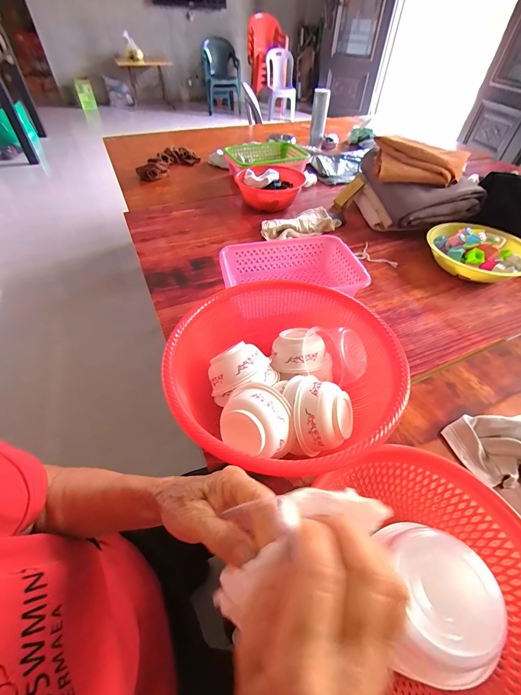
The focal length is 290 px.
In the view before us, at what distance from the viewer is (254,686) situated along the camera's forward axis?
137 mm

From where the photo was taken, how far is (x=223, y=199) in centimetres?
109.6

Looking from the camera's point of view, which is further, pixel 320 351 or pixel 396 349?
pixel 320 351

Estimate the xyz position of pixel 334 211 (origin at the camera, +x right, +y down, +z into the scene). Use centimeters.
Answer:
(26.4, -48.4, 104.0)

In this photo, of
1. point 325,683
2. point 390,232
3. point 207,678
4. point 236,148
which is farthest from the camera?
point 236,148

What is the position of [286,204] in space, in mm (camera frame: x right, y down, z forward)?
(87, -478, 981)

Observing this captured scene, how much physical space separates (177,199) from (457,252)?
90.8 centimetres

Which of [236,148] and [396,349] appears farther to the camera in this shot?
[236,148]

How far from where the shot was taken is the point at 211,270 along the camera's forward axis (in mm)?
776

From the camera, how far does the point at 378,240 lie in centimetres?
89.5

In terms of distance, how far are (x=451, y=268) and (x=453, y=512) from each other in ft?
1.945

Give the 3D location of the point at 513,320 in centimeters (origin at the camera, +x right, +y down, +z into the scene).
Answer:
(57.1, -6.1, 66.1)

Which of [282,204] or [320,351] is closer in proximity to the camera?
[320,351]

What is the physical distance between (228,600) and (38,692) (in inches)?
5.69

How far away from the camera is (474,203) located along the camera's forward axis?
0.827m

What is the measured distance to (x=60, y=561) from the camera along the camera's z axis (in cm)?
25.5

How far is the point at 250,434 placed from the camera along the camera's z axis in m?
0.373

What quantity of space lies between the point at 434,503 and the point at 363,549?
0.303m

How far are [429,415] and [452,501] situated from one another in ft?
0.542

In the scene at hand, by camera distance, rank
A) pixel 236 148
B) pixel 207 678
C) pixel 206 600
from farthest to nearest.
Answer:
pixel 236 148
pixel 206 600
pixel 207 678

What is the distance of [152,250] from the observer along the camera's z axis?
2.760ft

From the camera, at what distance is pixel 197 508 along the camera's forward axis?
0.216 metres

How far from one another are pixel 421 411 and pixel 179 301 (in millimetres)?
549
